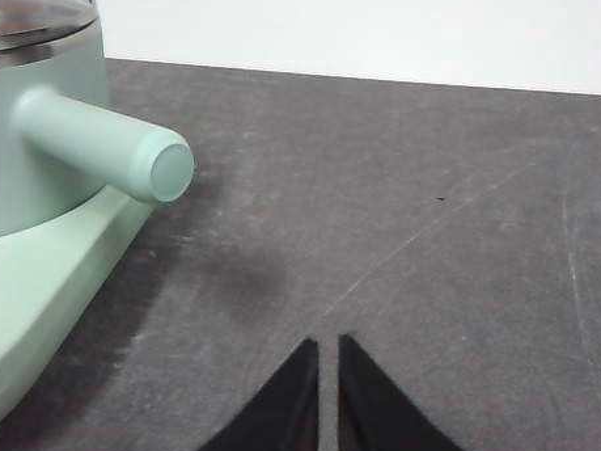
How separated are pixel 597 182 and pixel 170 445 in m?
0.41

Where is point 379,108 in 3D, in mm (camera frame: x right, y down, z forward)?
(84, -126, 626)

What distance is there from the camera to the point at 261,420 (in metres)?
0.09

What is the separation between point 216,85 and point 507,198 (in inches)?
13.90

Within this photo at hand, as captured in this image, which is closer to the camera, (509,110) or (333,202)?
(333,202)

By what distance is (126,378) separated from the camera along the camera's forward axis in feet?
0.96

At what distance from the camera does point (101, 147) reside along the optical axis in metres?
0.24

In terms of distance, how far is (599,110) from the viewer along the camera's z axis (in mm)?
646

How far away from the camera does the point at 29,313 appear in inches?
9.73

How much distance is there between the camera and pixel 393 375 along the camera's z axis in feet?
0.98

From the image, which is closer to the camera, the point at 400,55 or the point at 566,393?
the point at 566,393

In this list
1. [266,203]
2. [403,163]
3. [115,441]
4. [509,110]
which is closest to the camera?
[115,441]

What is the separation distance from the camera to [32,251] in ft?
0.93

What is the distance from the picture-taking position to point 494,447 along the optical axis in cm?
26.3

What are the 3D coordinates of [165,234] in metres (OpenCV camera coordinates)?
(-0.091, 0.006, 0.402)

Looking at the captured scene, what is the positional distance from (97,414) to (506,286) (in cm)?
24.2

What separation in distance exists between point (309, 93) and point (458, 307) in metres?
0.38

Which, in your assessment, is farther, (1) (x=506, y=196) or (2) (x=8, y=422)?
(1) (x=506, y=196)

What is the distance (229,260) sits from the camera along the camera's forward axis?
379 millimetres

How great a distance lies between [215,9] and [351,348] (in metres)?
0.65

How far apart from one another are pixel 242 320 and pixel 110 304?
75 mm

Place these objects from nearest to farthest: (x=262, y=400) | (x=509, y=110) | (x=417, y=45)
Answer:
1. (x=262, y=400)
2. (x=509, y=110)
3. (x=417, y=45)

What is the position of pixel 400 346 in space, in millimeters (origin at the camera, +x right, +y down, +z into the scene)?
(53, 65, 316)
